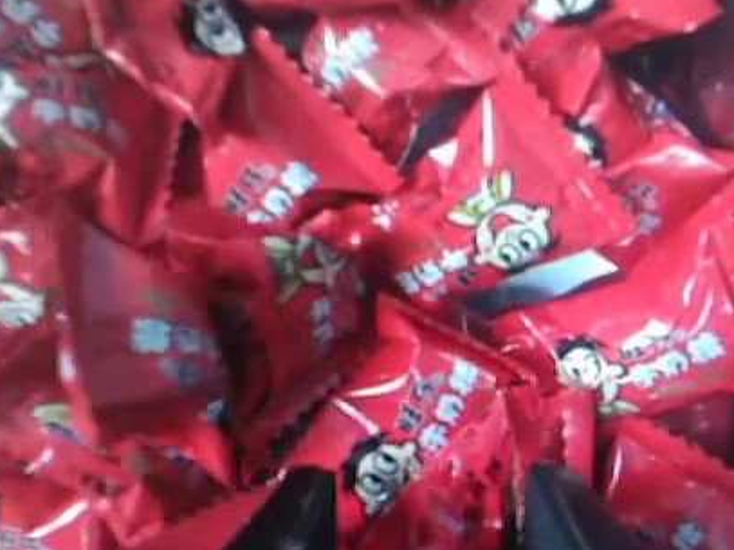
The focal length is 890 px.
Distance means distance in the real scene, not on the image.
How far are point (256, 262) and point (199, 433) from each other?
0.025 meters

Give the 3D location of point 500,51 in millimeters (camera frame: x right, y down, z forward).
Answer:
(19, -31, 124)

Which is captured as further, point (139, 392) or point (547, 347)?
point (547, 347)

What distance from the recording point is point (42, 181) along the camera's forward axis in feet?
0.408

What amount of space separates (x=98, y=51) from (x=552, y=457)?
9.1 centimetres

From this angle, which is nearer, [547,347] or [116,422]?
[116,422]

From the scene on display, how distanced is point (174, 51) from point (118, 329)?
4.0 centimetres

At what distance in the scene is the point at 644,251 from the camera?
0.136 metres

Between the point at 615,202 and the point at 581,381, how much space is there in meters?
0.030

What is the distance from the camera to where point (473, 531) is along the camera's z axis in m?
0.117

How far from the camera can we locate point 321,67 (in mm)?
129

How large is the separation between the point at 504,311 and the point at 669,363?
0.090 feet

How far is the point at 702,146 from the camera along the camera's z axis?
126mm

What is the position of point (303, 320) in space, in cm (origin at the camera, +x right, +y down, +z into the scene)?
(-0.9, 0.6, 12.6)

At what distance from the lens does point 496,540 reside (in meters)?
0.117

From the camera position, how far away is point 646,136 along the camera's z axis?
12.6cm

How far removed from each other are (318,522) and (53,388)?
4.6 centimetres

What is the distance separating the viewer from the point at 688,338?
0.132 m

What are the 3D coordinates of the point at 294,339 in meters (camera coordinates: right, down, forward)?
(-0.010, 0.009, 0.127)

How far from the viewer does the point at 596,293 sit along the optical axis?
13.8 centimetres
